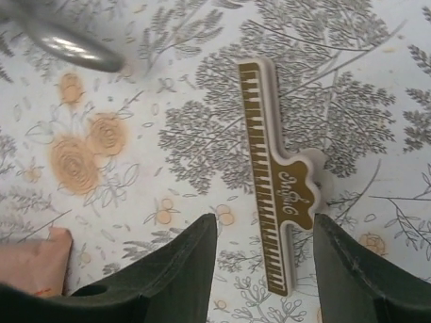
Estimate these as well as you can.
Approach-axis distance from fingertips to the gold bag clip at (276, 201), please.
~0.047 m.
